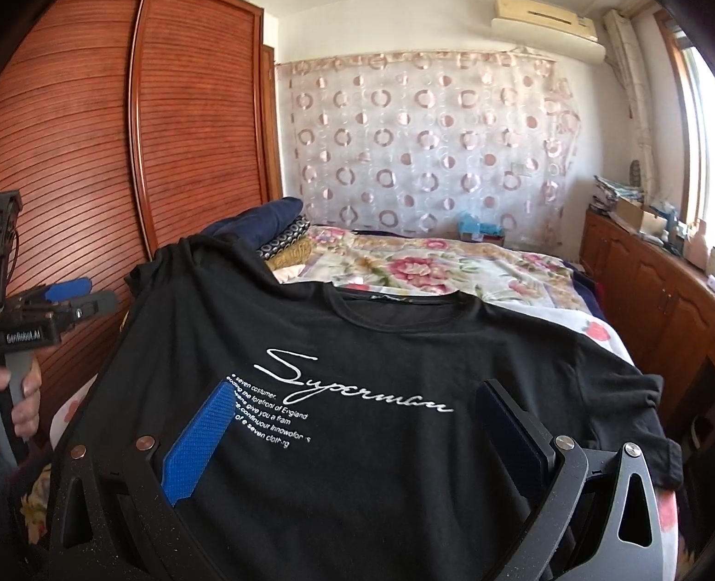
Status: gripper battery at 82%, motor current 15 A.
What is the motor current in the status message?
The motor current is 15 A.
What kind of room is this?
It is a bedroom.
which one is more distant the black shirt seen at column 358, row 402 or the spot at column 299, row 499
the black shirt seen at column 358, row 402
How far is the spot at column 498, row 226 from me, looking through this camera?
1820 millimetres
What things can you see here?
A T-shirt, bed, folded fabrics, wardrobe, curtain, air conditioner, cabinets, grippers and part of a hand.
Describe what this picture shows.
A black T-shirt with white lettering is spread out in front of a gripper, with a floral-covered bed, a wooden wardrobe and a patterned curtain behind it.
